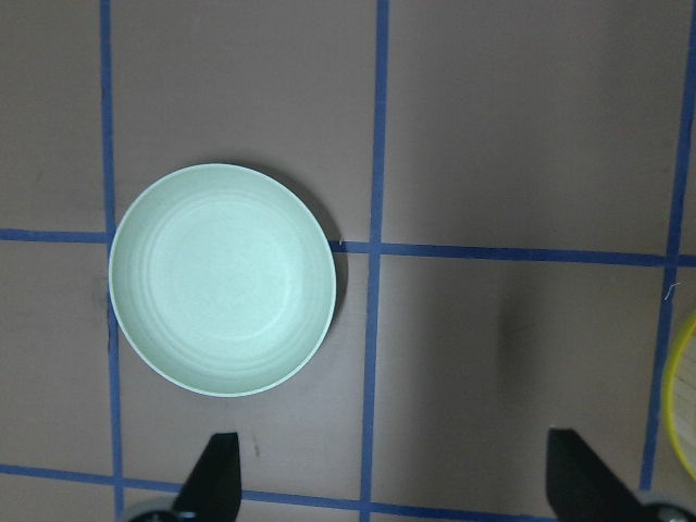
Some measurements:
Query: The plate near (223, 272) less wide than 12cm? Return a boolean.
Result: false
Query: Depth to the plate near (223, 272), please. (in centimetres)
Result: About 45.1cm.
